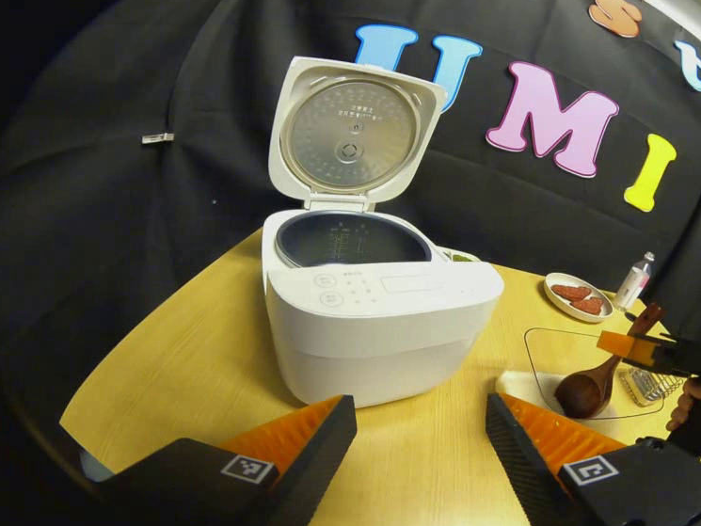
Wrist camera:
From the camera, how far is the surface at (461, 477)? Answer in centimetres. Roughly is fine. roughly 22 centimetres
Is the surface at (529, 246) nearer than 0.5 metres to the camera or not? no
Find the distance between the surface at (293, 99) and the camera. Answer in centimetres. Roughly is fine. roughly 34 centimetres
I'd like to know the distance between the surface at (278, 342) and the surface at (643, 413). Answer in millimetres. roughly 575 millimetres
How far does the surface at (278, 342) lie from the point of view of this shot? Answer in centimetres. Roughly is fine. roughly 26 centimetres
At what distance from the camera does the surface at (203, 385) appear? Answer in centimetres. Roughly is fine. roughly 31 centimetres
